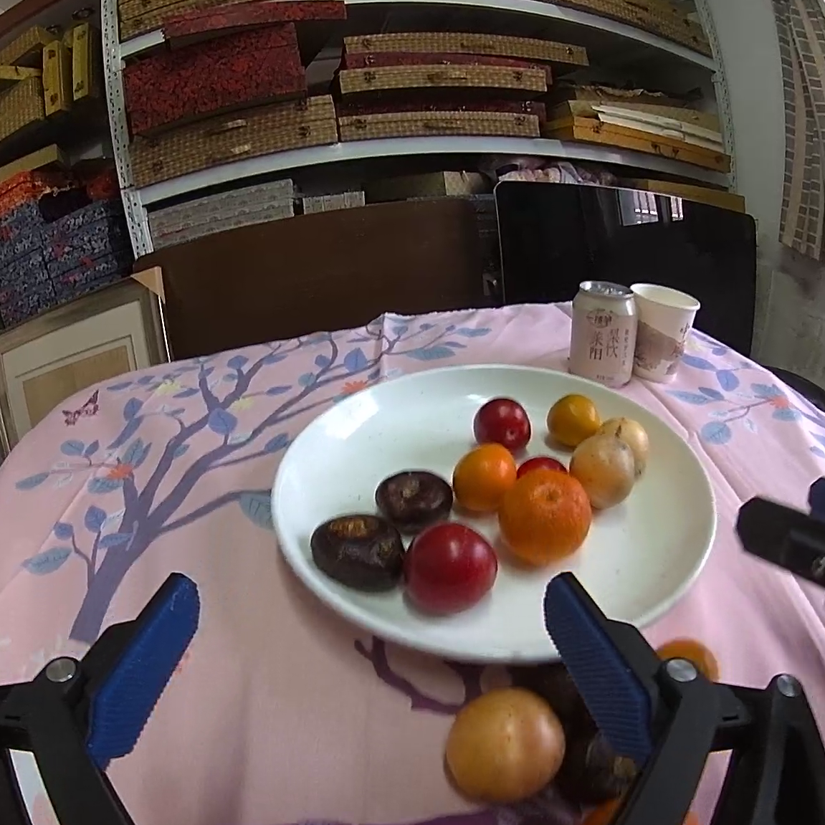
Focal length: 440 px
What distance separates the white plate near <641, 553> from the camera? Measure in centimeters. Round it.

20 centimeters.

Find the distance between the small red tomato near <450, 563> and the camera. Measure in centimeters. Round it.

18 centimeters.

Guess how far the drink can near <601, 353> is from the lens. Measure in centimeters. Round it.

35 centimeters.

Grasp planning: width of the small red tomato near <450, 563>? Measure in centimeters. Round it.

4 centimeters.

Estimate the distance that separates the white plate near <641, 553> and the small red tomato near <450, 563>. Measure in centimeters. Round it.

11 centimeters.

